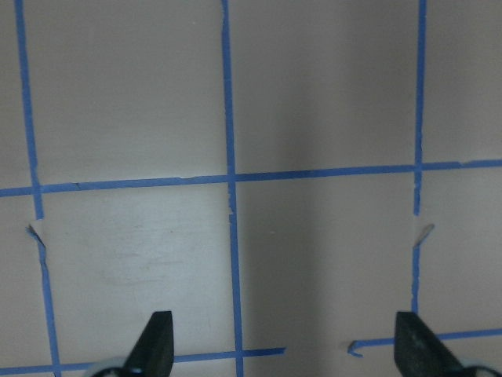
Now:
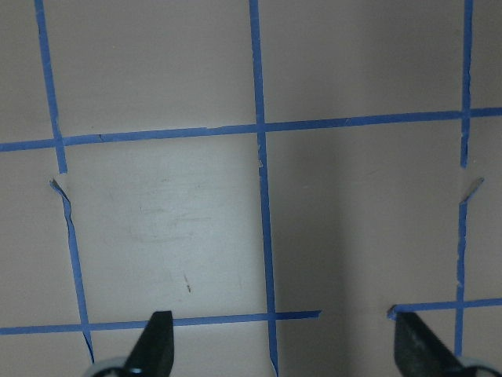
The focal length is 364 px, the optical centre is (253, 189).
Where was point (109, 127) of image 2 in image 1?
[85, 176]
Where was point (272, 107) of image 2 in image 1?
[242, 160]
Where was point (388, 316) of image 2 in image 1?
[349, 351]
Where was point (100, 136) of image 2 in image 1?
[76, 184]
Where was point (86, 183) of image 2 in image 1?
[62, 228]
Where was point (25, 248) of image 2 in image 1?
out of view
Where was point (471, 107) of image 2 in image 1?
[423, 161]
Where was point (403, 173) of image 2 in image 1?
[362, 221]
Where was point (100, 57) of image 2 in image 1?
[78, 110]
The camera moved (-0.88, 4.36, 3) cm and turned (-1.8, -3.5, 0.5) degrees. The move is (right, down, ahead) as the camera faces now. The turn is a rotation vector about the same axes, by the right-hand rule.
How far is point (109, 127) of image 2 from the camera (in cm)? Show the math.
Match in image 1: (85, 176)
Lens distortion: small
Corrected for the turn = (85, 176) rotated by (1.8, 3.5, -0.5) degrees = (111, 166)
Disparity in y = 166 - 127 = 39 px
Pixels from centre = 166 - 189 = -23 px
Depth = (focal length * move down - pixels from centre * move ahead) / disparity = (364 * 4.36 - (-23) * 3) / 39 = (1587.04 - (-69)) / 39 = 1656.04 / 39 = 42.5 cm
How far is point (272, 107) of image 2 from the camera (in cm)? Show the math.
Match in image 1: (242, 160)
Lens distortion: small
Corrected for the turn = (242, 160) rotated by (1.8, 3.5, -0.5) degrees = (264, 148)
Disparity in y = 148 - 107 = 41 px
Pixels from centre = 148 - 189 = -41 px
Depth = (focal length * move down - pixels from centre * move ahead) / disparity = (364 * 4.36 - (-41) * 3) / 41 = (1587.04 - (-123)) / 41 = 1710.04 / 41 = 41.7 cm
